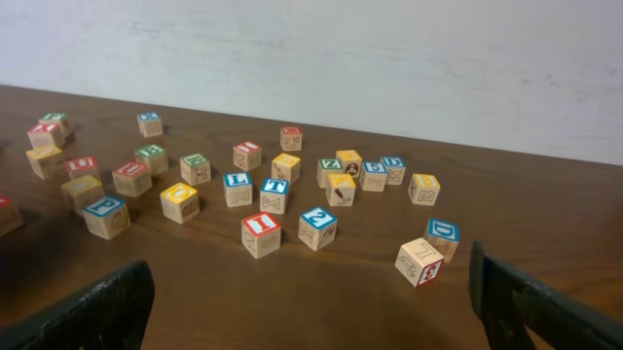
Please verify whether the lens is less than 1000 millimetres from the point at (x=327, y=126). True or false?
true
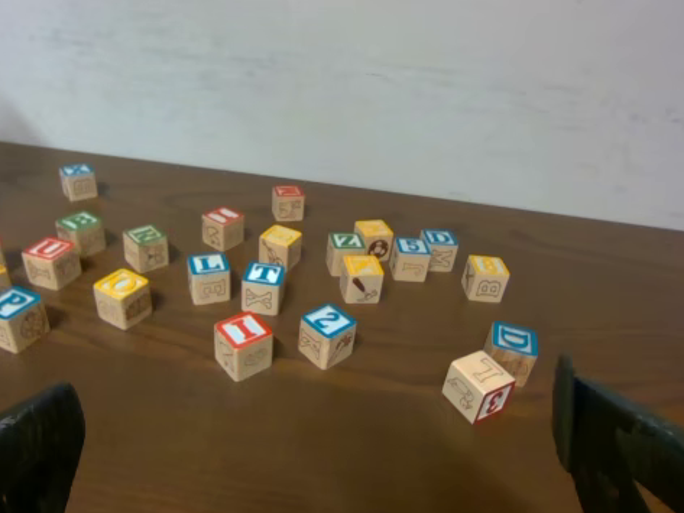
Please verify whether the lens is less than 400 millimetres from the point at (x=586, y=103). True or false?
false
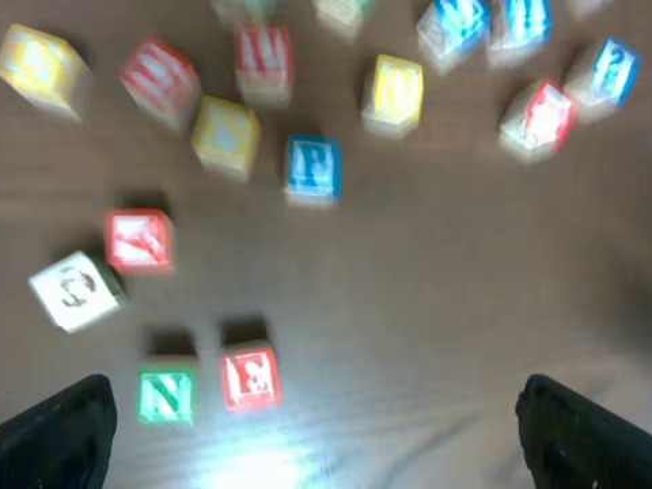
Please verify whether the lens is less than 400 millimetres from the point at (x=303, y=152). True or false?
true
